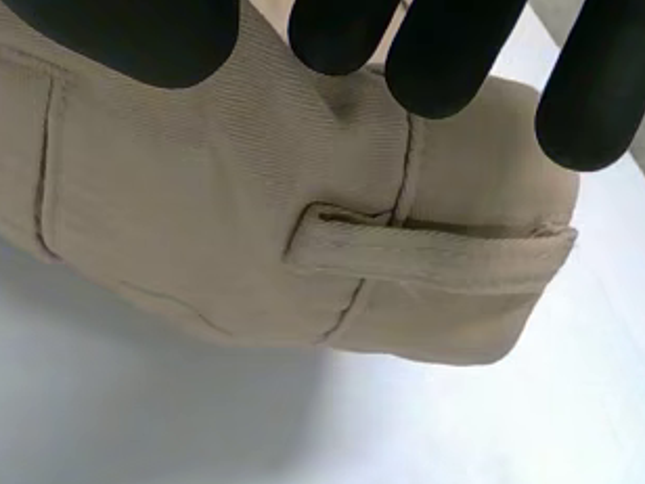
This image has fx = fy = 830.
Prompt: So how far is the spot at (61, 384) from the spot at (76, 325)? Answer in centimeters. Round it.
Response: 2 centimeters

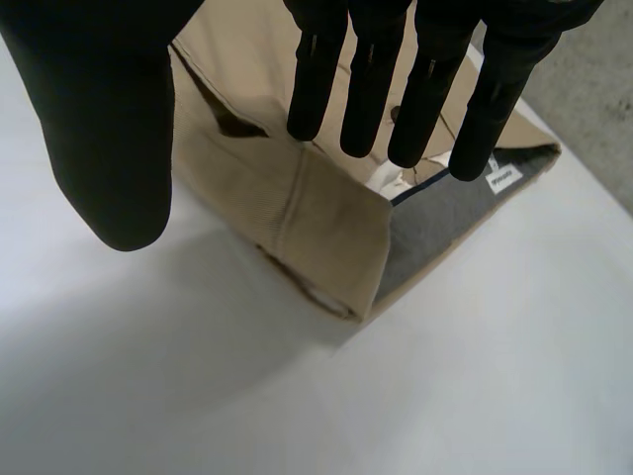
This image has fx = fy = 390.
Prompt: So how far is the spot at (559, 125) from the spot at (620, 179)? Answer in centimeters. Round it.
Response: 11 centimeters

